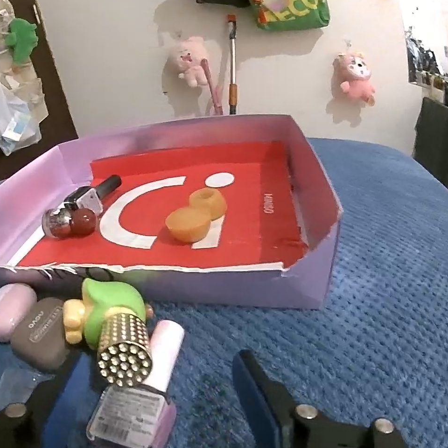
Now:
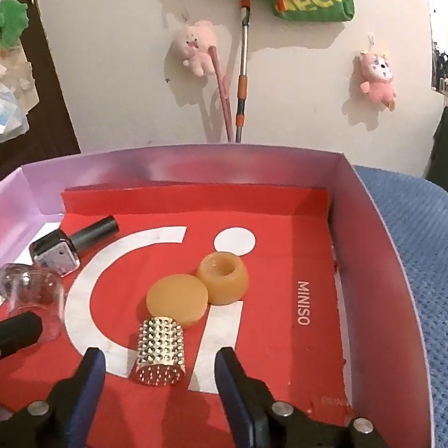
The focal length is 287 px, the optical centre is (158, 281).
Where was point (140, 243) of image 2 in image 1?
[151, 188]
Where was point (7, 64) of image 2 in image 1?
[19, 80]
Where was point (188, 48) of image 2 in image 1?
[182, 62]
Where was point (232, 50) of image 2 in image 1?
[222, 62]
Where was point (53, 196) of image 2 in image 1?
[83, 168]
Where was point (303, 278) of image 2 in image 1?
[267, 192]
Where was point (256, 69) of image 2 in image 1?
[244, 78]
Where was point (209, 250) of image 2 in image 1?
[201, 187]
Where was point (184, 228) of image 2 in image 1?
[183, 177]
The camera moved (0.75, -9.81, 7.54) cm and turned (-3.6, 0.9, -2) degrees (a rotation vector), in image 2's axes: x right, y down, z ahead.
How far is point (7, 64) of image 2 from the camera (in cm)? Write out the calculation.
Same point in image 1: (19, 80)
Lens distortion: too large to triangulate
Depth ~ 74.3 cm
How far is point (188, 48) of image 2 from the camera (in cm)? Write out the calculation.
Same point in image 1: (182, 62)
Lens distortion: too large to triangulate
Depth ~ 81.6 cm
